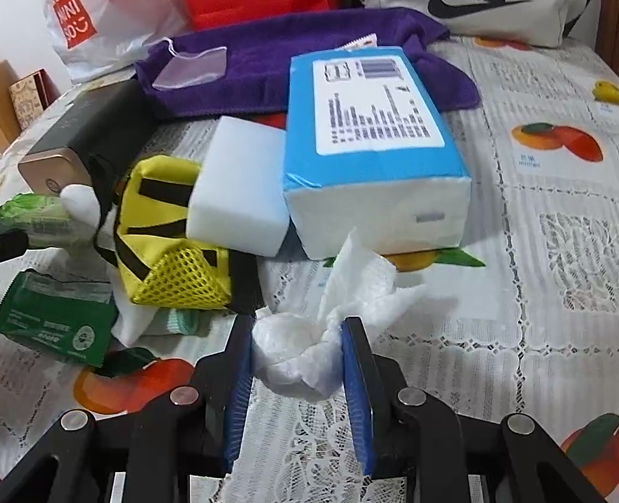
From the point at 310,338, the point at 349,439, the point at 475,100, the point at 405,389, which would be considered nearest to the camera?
the point at 405,389

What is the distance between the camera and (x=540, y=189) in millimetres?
212

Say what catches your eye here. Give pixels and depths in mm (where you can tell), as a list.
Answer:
- blue tissue pack (374, 157): 165 mm
- yellow mesh pouch (166, 246)
- crumpled white tissue (309, 347): 114 mm
- white sponge block (243, 199): 176 mm

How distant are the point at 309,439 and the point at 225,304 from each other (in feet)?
0.248

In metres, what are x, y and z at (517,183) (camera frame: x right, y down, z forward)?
(0.143, -0.045, 0.219)

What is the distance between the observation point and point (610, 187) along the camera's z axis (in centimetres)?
20.2

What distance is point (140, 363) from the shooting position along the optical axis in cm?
17.9

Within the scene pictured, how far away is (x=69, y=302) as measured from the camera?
203 millimetres

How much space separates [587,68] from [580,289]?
370 millimetres

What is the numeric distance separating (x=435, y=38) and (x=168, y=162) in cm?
36.6

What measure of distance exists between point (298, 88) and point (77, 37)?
48.3 centimetres

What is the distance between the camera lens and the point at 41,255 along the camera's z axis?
0.805 feet

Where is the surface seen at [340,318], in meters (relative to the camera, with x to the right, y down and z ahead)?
(0.011, 0.023, 0.125)

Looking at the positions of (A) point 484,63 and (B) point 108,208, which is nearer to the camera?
(B) point 108,208

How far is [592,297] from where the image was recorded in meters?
0.158

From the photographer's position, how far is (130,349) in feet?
0.605

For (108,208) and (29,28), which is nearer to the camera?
(108,208)

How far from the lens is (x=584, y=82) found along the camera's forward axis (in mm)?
302
